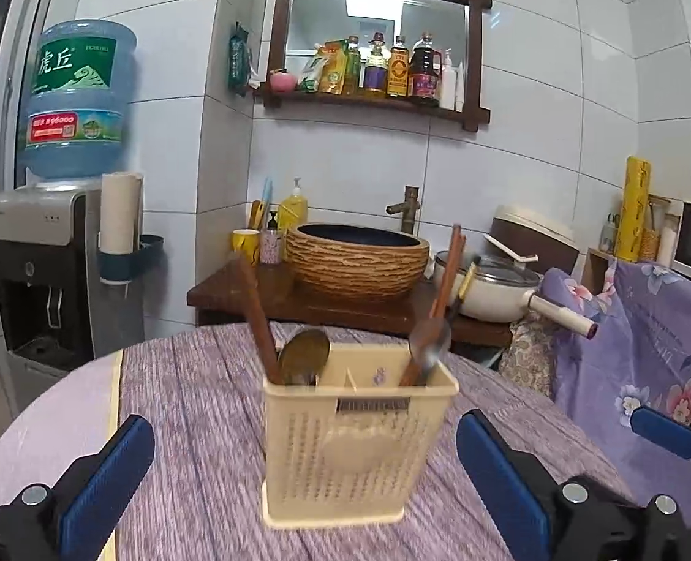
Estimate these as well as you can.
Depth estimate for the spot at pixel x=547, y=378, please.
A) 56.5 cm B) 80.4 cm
B) 80.4 cm
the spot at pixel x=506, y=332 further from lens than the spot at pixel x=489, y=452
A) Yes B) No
A) Yes
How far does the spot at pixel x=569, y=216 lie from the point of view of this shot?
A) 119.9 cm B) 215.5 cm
A) 119.9 cm
